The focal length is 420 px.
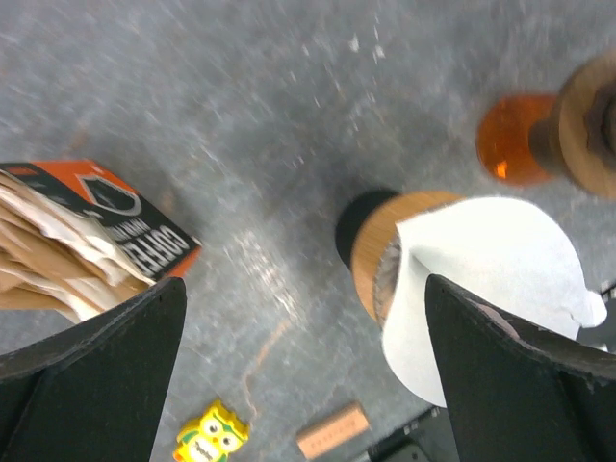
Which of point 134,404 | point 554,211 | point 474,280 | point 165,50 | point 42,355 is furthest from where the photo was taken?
point 554,211

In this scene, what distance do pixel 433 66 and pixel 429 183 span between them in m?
0.110

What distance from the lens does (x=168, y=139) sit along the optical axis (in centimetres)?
39.2

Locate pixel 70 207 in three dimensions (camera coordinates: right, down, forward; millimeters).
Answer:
(-159, -16, 278)

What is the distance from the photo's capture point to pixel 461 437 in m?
0.113

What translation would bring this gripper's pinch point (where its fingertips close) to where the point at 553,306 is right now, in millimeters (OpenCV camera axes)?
(119, 17, 48)

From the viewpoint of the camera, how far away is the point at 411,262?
192 mm

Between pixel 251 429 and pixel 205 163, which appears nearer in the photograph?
pixel 205 163

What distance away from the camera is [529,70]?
0.399 m

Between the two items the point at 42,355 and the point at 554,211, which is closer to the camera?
the point at 42,355

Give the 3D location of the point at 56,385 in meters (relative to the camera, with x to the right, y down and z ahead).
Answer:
(-0.044, 0.027, 0.073)

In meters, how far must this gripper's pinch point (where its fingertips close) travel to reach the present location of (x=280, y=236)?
0.262

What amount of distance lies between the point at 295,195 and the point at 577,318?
0.858 feet

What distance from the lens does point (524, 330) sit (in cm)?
9.3

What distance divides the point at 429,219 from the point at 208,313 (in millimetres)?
287

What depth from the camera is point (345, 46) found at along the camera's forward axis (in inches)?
15.29

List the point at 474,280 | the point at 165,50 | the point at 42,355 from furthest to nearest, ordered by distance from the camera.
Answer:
1. the point at 165,50
2. the point at 474,280
3. the point at 42,355

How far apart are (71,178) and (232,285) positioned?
6.74 inches

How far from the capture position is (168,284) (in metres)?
0.134

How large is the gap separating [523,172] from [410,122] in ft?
0.365

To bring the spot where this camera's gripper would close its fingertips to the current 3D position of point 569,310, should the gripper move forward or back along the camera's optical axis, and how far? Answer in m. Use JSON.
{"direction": "forward", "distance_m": 0.049}

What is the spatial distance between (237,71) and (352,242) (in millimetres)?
192

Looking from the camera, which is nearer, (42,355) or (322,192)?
(42,355)

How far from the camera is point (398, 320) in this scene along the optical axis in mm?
200

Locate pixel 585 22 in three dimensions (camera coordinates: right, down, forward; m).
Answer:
(0.267, -0.200, 0.396)

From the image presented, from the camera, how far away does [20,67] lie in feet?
1.240

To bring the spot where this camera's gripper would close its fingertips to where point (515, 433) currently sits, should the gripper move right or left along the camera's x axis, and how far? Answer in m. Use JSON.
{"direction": "right", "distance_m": 0.044}
